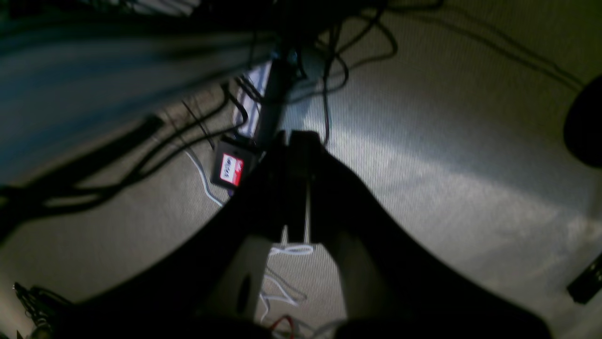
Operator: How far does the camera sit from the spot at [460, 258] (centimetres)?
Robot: 55.5 cm
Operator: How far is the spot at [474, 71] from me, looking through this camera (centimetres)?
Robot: 39.3 cm
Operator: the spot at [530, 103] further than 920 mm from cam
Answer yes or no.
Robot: no
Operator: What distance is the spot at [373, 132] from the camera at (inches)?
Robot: 18.1 in
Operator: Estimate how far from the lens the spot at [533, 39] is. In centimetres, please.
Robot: 36.4 cm
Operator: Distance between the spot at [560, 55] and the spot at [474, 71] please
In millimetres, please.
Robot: 115 mm
